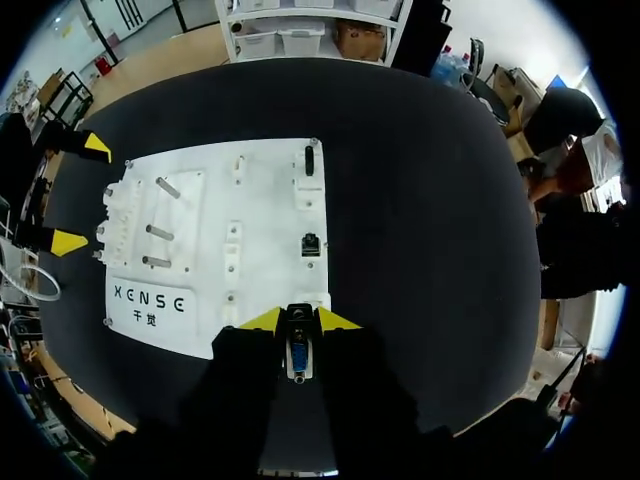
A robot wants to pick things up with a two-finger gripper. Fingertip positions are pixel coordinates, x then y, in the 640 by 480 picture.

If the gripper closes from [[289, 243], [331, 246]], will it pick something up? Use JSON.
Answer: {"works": true}

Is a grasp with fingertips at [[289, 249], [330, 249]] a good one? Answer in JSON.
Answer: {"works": true}

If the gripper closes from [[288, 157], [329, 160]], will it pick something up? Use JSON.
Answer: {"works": true}

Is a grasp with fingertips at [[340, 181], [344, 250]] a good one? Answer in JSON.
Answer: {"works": false, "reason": "misses"}

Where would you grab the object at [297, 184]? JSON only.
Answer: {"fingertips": [[290, 188], [321, 151]]}

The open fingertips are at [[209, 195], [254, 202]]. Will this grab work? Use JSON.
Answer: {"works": false, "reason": "misses"}

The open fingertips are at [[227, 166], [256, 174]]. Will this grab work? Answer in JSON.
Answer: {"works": true}

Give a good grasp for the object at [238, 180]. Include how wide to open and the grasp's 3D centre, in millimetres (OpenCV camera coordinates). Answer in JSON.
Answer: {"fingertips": [[228, 166], [254, 174]], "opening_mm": 35, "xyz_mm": [-75, -72, 223]}

